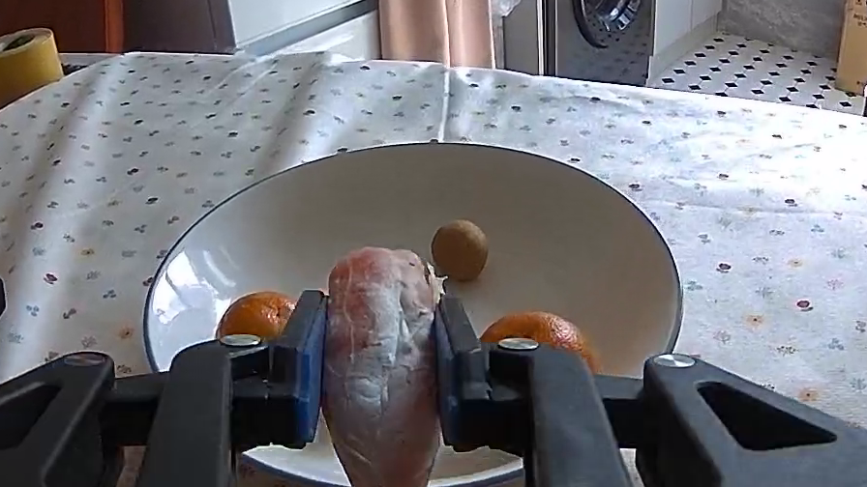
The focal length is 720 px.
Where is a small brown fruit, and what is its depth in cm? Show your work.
Pixel: (459, 247)
Edge pixels: (459, 220), (459, 281)
Span in the image = 281 − 220 = 61 px
Actual span ≈ 2.7 cm
Depth = focal length × actual span ÷ span in the image = 720 × 2.7 ÷ 61 = 31.9 cm
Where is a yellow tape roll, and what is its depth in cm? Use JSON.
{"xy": [17, 64], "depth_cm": 57.3}
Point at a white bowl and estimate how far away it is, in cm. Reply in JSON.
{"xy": [571, 247], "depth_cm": 30.9}
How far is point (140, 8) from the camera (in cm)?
123.2
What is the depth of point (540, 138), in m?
0.445
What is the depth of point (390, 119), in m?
0.490
